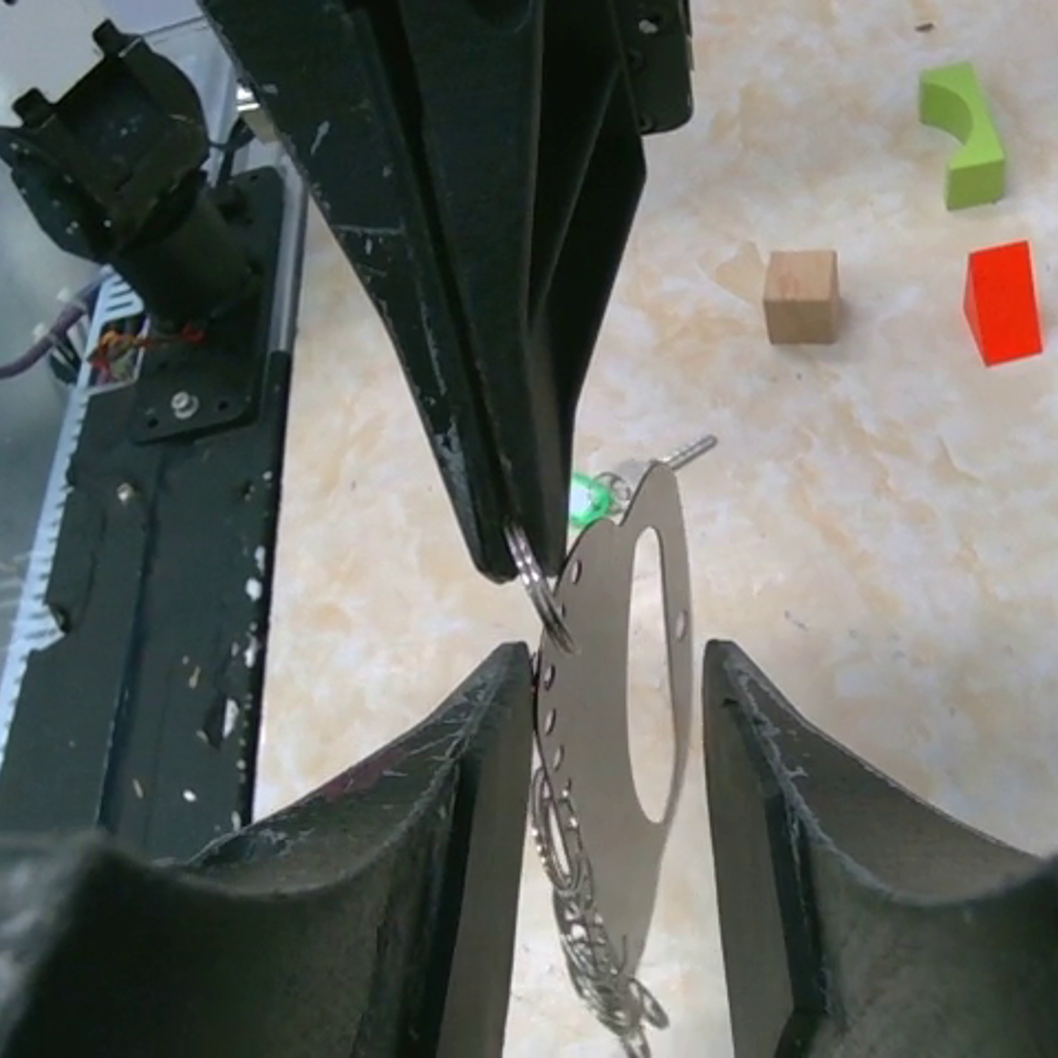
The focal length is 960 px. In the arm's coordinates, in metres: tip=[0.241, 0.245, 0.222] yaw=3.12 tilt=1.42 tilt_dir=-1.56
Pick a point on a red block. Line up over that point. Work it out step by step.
Red block: pixel (997, 303)
Spot straight below the gripper: (639, 708)
Error right in the picture ≈ 0.124 m
Error up in the picture ≈ 0.236 m
Picture right, in the arm's axes = (cos(yaw), sin(yaw)) = (cos(3.12), sin(3.12)) = (-1.000, 0.022)
Picture up, in the arm's axes = (-sin(yaw), cos(yaw)) = (-0.022, -1.000)
Move = error right * picture right + error up * picture up = 0.124 * (-1.000, 0.022) + 0.236 * (-0.022, -1.000) = (-0.129, -0.233) m
New position = tip + move = (0.241, 0.245) + (-0.129, -0.233) = (0.112, 0.012) m
Distance to move = sqrt((-0.129)^2 + (-0.233)^2) = 0.266 m
Lined up before moving (within 0.02 m)? 0.266 >= 0.02, so no
